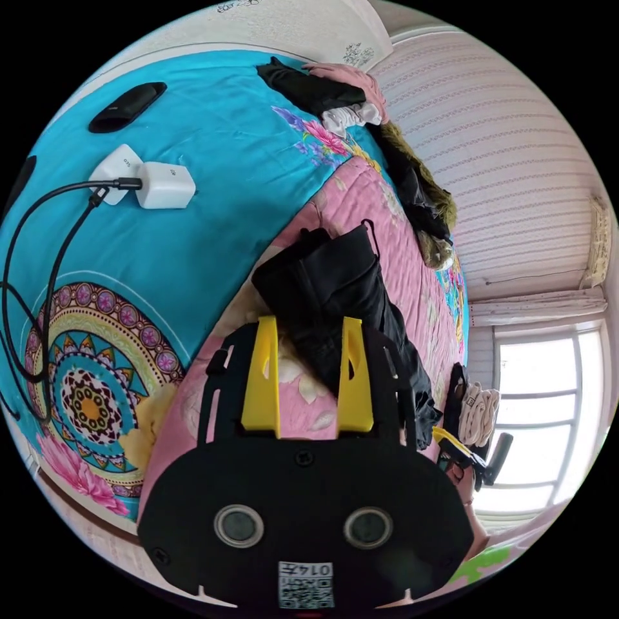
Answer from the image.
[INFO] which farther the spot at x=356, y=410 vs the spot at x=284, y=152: The spot at x=284, y=152.
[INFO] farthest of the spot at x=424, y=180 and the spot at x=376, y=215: The spot at x=424, y=180.
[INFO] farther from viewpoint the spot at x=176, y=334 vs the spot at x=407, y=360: The spot at x=407, y=360.
